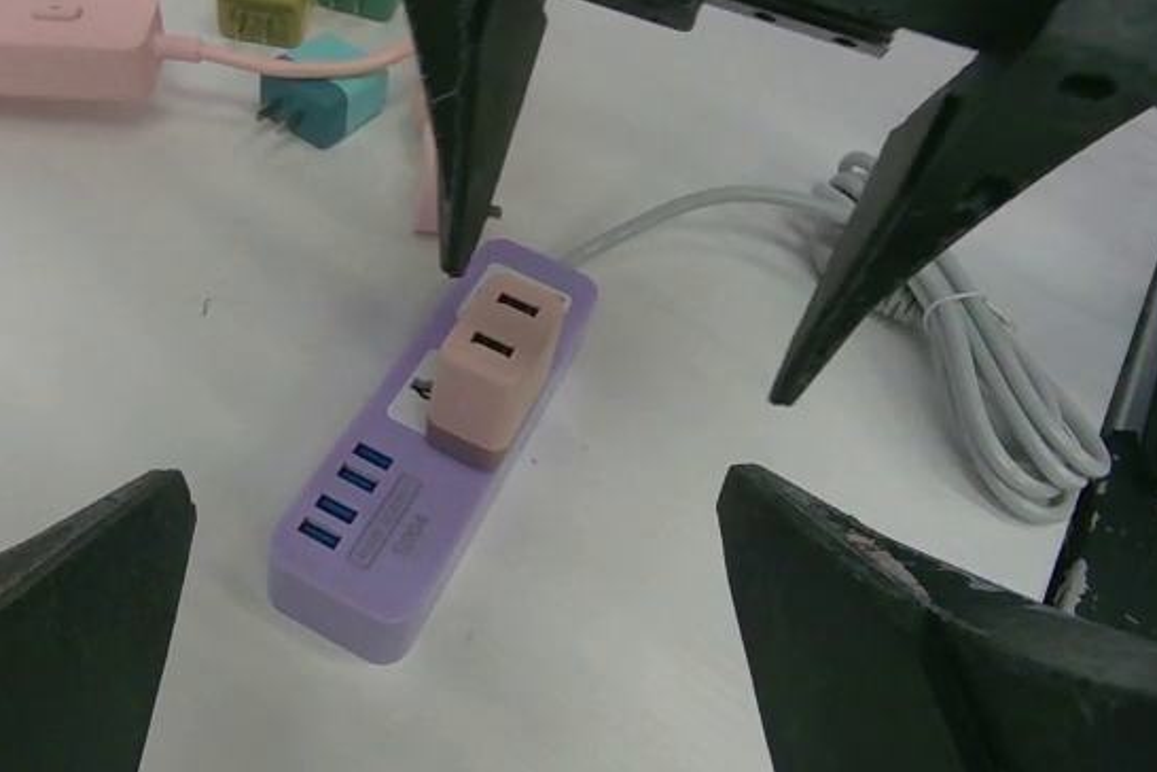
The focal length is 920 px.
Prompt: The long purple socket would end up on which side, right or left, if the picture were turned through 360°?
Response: left

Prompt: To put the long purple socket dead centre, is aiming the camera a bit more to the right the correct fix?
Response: no

